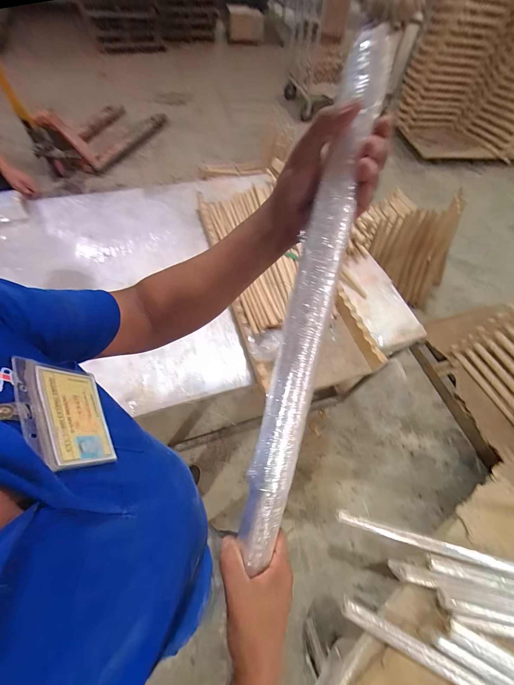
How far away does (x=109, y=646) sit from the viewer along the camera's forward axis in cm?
18.6

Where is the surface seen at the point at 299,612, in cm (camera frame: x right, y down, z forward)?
(17.8, 113.4, 111.2)

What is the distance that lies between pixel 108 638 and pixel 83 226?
122.4 centimetres

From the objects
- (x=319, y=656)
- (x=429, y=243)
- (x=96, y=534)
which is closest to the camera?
(x=96, y=534)

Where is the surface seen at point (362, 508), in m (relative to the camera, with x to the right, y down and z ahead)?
(0.498, 0.787, 1.252)

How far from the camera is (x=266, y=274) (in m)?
0.739

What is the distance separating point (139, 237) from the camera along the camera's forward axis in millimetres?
1018

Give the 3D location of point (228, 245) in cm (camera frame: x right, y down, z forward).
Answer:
(-3.6, -12.4, 34.0)

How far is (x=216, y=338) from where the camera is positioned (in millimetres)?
814

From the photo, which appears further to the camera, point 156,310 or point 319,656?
point 319,656

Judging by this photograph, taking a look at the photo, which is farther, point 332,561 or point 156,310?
point 332,561

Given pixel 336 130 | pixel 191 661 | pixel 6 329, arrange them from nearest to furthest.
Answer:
pixel 6 329 < pixel 336 130 < pixel 191 661

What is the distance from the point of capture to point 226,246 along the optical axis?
34.2cm

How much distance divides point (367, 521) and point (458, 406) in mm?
890

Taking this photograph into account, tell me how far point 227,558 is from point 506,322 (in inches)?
65.70

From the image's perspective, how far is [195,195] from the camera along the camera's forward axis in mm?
1062

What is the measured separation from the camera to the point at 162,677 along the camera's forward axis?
98.2 cm

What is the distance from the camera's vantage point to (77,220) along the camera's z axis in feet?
3.467

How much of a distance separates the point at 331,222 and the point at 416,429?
159.6cm

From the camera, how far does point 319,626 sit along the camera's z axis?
1.037 m

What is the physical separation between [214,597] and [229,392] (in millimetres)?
998

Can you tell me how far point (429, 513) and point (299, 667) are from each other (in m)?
0.855
